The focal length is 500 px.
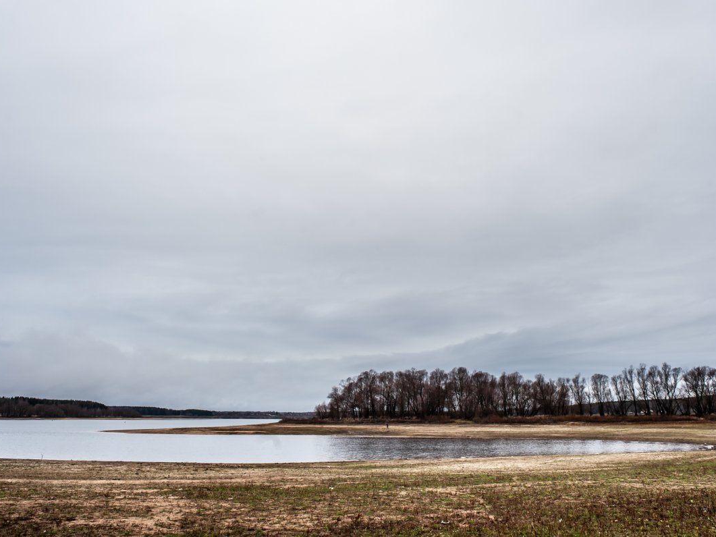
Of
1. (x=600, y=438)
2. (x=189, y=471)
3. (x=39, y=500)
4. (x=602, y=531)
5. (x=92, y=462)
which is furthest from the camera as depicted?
(x=600, y=438)

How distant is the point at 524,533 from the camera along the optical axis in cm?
1255

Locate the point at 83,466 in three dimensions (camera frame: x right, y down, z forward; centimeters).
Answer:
(-1805, 1307, 3276)

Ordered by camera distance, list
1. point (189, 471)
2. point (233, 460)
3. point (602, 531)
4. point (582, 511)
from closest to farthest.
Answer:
1. point (602, 531)
2. point (582, 511)
3. point (189, 471)
4. point (233, 460)

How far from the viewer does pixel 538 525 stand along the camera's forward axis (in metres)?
13.2

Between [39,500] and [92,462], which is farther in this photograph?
[92,462]

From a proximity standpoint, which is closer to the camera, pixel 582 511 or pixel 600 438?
pixel 582 511

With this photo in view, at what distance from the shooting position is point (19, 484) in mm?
22626

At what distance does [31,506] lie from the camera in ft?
54.7

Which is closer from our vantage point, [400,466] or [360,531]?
[360,531]

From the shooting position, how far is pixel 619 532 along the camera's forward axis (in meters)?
12.4

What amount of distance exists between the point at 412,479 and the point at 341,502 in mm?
7184

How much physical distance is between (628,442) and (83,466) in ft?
195

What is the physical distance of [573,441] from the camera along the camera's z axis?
216ft

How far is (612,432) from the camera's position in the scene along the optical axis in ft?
260

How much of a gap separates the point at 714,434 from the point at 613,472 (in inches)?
2115

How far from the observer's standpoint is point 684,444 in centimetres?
5477

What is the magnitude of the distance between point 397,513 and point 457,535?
3.46 m

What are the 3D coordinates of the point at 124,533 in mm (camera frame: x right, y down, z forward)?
(-6363, 7239, 13568)

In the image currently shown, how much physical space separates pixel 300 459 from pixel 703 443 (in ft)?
144

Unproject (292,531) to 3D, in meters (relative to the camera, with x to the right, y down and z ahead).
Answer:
(-1.80, 7.26, 13.66)

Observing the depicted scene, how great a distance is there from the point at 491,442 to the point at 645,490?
50.7 metres

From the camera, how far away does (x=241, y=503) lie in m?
17.7
